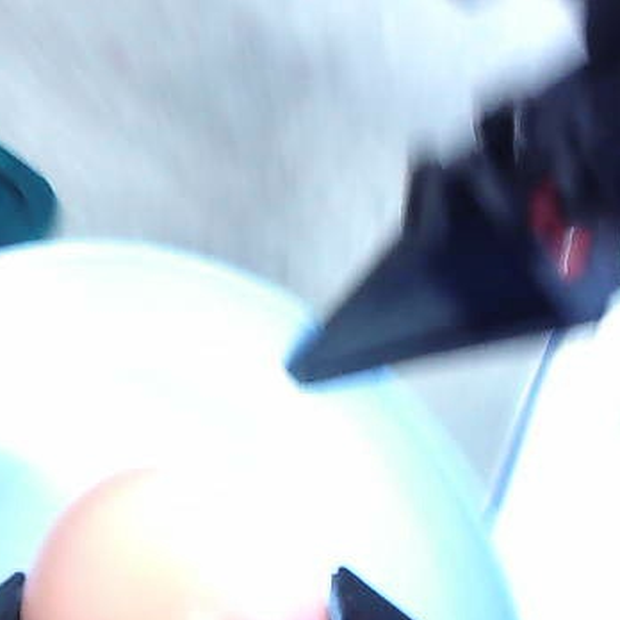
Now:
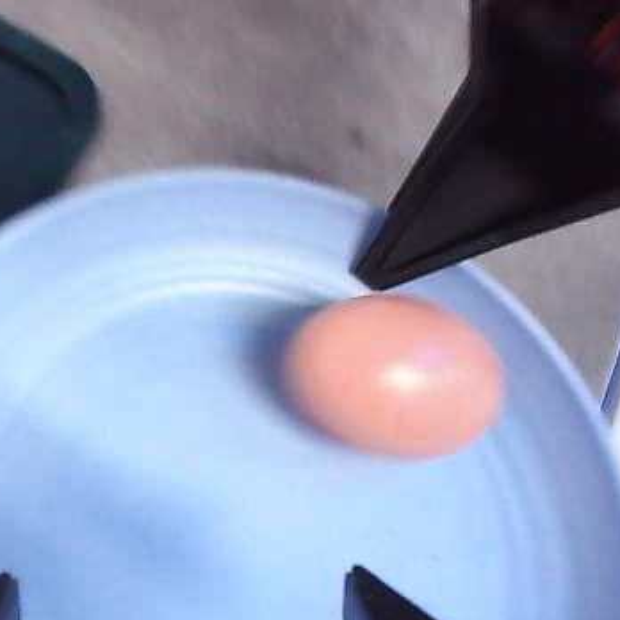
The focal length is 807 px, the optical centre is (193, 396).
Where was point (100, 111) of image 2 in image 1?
[57, 216]
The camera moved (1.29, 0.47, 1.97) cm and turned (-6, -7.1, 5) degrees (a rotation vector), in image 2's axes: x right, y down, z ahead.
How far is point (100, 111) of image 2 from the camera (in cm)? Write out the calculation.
Match in image 1: (57, 216)
Lens distortion: small
Corrected for the turn = (57, 216) rotated by (6, 7.1, -5) degrees = (137, 137)
Parallax in x = 137 − 100 = 37 px
Pixels from centre = 137 − 193 = -56 px
Depth = (focal length × move right − pixels from centre × move ahead) / parallax = (807 × 1.29 − (-56) × 1.97) / 37 = (1041.03 − (-110.32)) / 37 = 1151.35 / 37 = 31.1 cm
